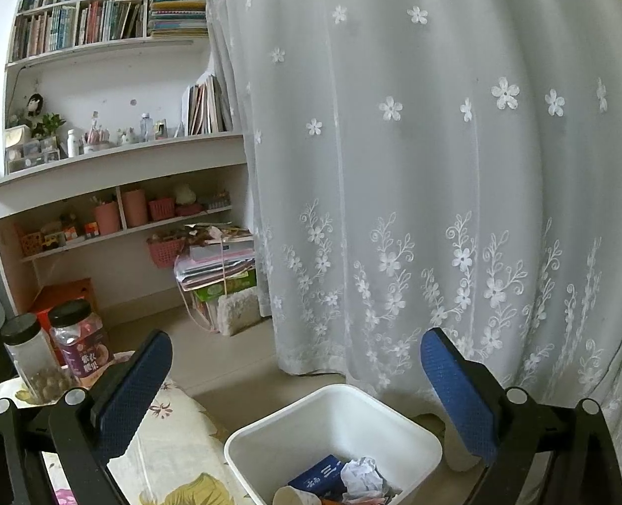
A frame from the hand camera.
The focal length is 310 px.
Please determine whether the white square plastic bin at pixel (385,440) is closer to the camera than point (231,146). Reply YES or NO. YES
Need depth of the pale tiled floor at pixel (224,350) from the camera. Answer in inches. 40.6 in
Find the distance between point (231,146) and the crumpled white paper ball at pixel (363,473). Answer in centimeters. 104.1 cm
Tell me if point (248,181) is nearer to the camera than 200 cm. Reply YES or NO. YES
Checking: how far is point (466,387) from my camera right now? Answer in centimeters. 7.9 cm
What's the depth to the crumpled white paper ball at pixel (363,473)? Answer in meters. 0.408 m
